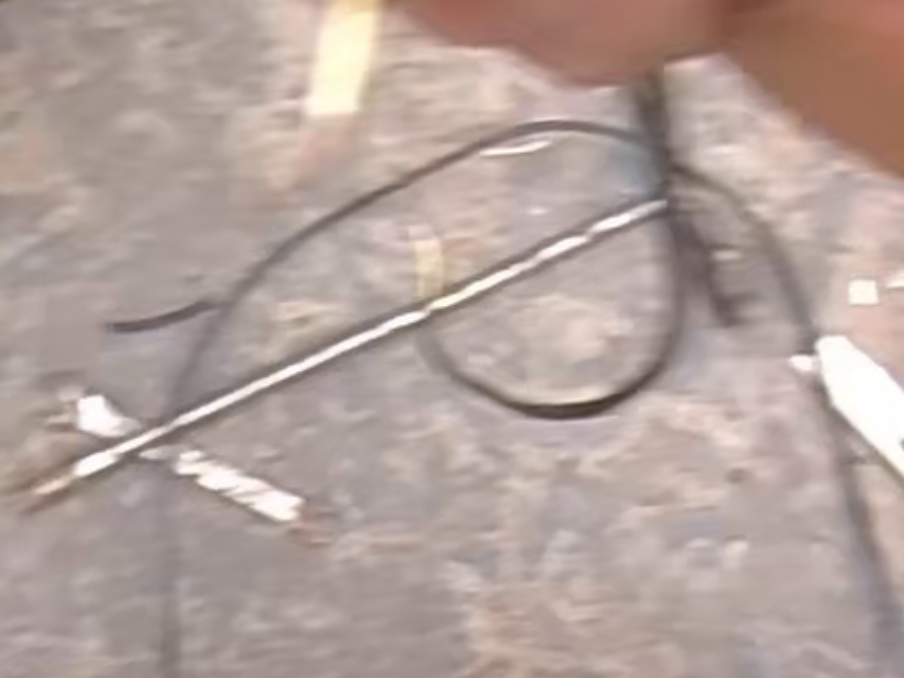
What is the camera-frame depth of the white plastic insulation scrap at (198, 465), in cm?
52.0
